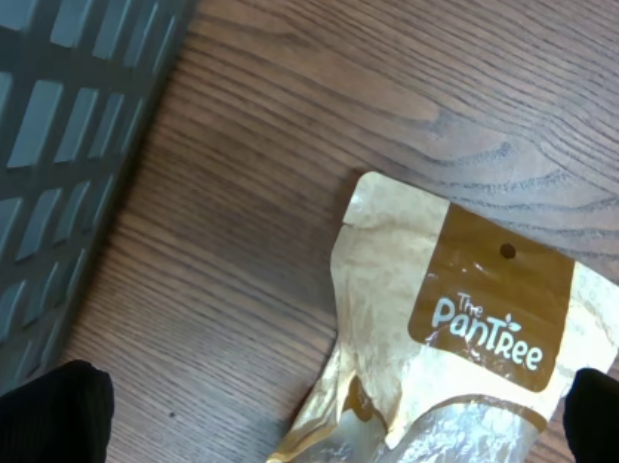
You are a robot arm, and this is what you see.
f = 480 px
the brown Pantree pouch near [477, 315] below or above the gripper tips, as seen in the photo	above
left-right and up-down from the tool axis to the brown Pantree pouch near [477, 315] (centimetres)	6 to the right, 6 down
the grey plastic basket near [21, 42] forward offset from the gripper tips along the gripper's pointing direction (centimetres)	5
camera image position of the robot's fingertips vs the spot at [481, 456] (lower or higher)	higher
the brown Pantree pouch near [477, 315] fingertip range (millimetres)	131
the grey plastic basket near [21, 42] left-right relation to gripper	left
